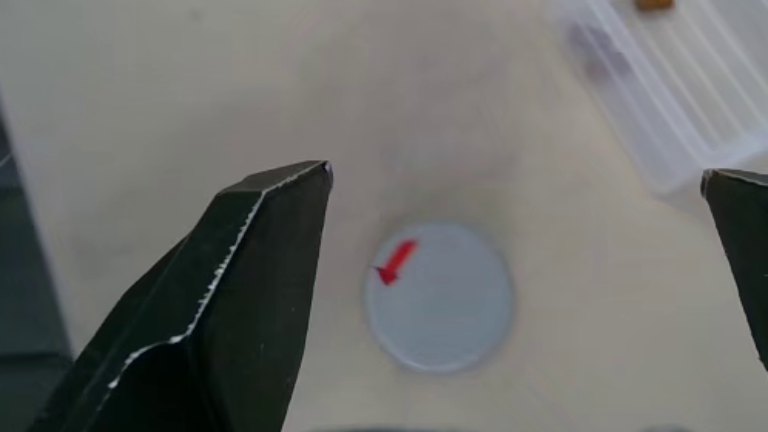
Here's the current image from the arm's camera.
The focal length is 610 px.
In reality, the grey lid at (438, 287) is 52 mm wide.
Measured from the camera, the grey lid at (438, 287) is 214 mm away.
